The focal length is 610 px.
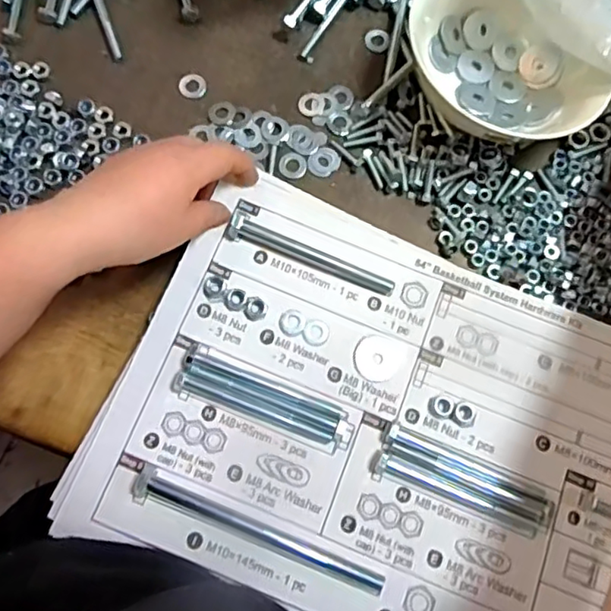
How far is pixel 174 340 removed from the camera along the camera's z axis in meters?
0.380

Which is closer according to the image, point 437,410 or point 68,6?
point 437,410

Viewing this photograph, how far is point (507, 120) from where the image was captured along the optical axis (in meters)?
0.416

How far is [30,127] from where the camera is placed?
42.0cm

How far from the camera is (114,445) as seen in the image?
367 millimetres

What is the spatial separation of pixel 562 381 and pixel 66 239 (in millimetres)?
304

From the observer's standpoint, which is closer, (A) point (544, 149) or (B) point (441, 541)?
(B) point (441, 541)

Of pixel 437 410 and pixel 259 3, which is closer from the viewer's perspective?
pixel 437 410

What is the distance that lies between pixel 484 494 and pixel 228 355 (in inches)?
6.89

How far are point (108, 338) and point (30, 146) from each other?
0.147m

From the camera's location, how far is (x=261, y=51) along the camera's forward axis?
449 mm

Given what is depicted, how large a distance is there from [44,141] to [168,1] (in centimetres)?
14.7

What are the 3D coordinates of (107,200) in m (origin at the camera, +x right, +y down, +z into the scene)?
(-0.103, -0.056, 0.311)

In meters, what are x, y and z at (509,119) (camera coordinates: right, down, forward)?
(0.143, -0.133, 0.415)

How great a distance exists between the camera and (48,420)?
1.283 ft

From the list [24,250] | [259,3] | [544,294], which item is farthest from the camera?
[259,3]

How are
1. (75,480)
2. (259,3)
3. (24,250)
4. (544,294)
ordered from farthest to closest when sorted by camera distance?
1. (259,3)
2. (544,294)
3. (75,480)
4. (24,250)

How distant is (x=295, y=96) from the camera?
440mm

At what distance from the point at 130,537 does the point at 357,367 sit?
0.163m

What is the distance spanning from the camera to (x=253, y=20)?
1.484ft

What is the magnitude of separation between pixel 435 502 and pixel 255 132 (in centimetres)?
27.3

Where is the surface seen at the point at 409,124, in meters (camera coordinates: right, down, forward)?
(0.075, -0.133, 0.427)

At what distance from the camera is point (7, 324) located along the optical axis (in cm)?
30.8
